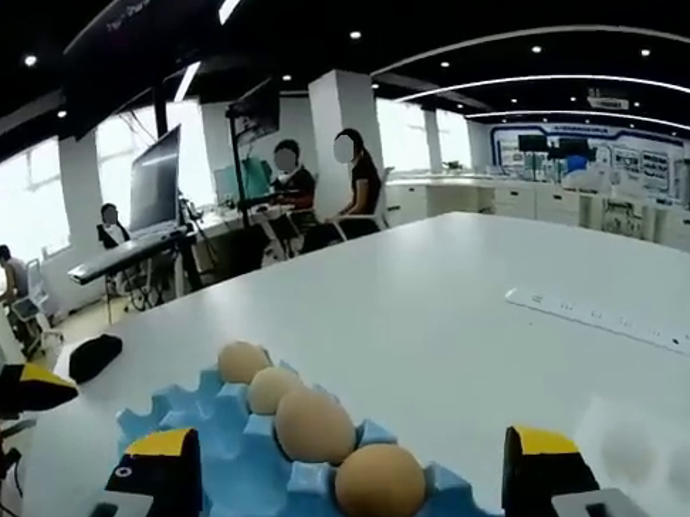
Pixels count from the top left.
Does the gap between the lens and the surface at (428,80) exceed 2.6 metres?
yes
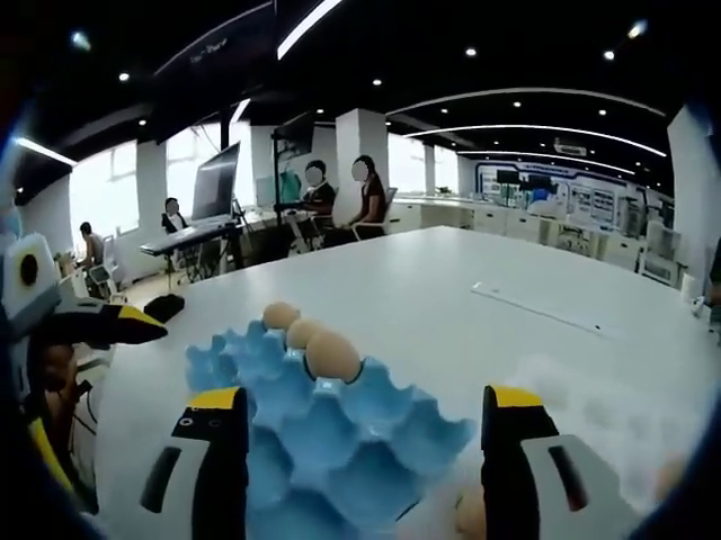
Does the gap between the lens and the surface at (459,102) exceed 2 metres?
yes
